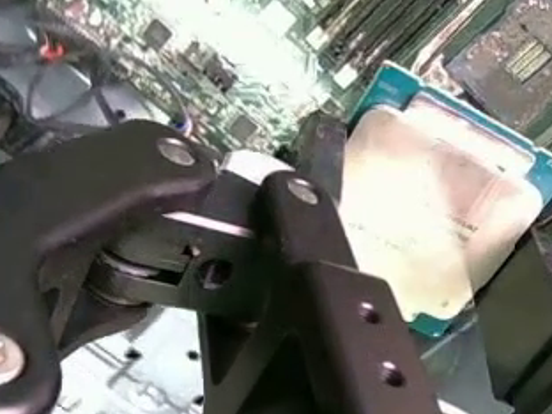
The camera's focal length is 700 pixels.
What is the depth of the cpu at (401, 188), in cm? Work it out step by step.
Physical size ≈ 4.3 cm
Opposite edges: (344, 153), (508, 255)
Size in the image = √((508 − 344)² + (255 − 153)²) = 193 px
Depth = focal length × physical size / size in the image = 700 × 4.3 / 193 = 15.6 cm
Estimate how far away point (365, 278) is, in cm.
9.6
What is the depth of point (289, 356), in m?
0.092
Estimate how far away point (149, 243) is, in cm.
10.2
